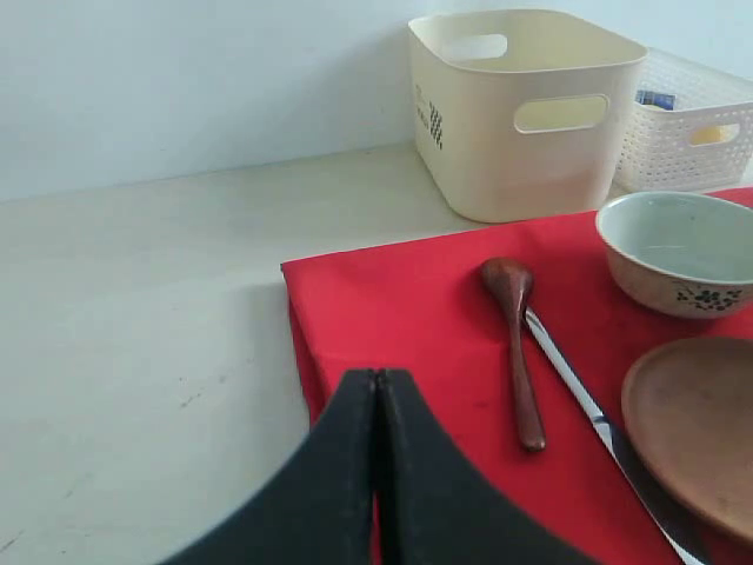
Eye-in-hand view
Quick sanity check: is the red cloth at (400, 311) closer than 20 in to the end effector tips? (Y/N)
Y
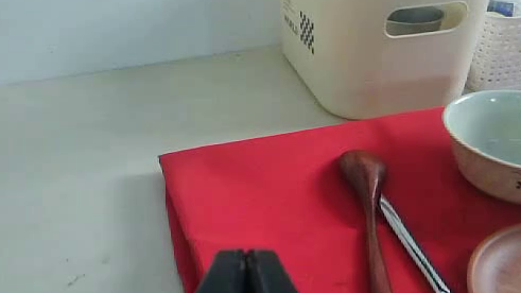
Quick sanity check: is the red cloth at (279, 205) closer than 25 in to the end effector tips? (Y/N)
Y
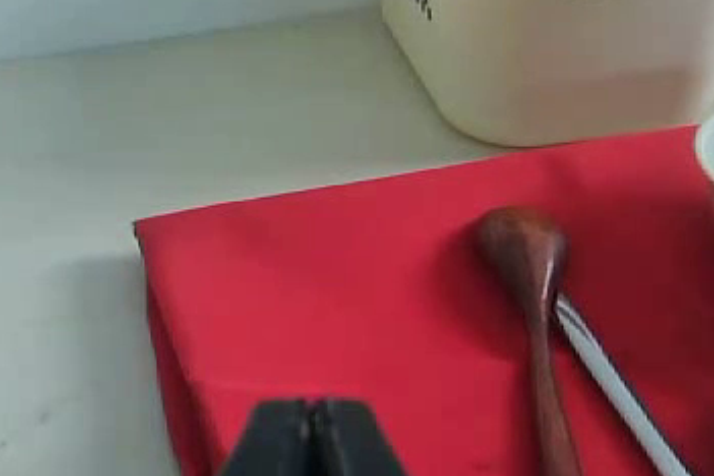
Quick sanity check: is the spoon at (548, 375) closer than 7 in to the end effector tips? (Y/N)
N
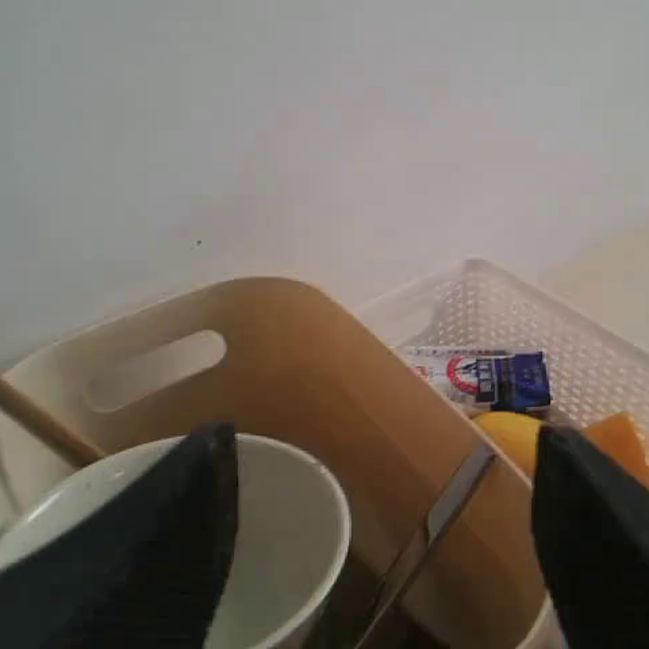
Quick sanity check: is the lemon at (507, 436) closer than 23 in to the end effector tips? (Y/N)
Y
